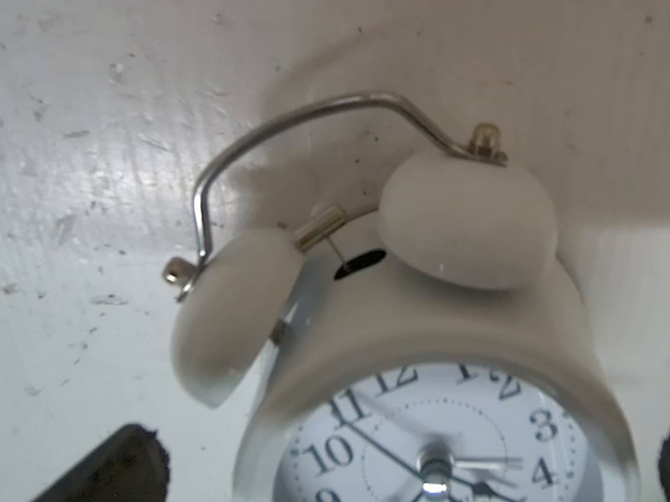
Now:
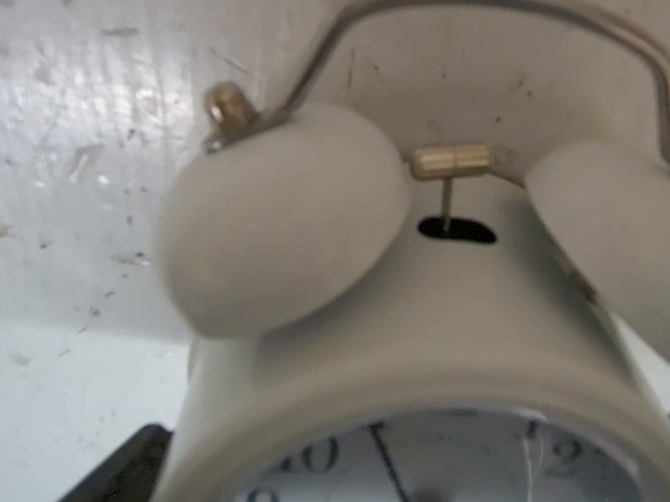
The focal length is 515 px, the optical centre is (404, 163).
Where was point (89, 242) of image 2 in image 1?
[72, 290]
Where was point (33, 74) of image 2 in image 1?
[21, 171]
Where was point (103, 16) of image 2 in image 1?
[64, 125]
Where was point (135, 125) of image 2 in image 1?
[95, 198]
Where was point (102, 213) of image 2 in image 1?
[78, 266]
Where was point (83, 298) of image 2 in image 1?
[72, 335]
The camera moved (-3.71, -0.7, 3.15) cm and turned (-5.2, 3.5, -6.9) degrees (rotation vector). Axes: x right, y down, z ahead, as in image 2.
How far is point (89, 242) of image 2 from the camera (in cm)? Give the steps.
Match in image 1: (72, 290)
Lens distortion: small, but non-square pixels can throw off triangulation
Depth by eye ≈ 10.3 cm
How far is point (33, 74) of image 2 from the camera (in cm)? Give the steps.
Match in image 1: (21, 171)
Lens distortion: small
With the camera's turn undone = (21, 171) rotated by (5.2, -3.5, 6.9) degrees = (-28, 73)
Parallax in x = -28 - 33 = -61 px
Pixels from centre = -28 - 404 = -432 px
Depth = (focal length × move right - pixels from centre × move ahead) / parallax = (515 × (-3.71) - (-432) × 3.15) / (-61) = (-1910.65 - (-1360.8)) / (-61) = -549.85 / (-61) = 9.0 cm
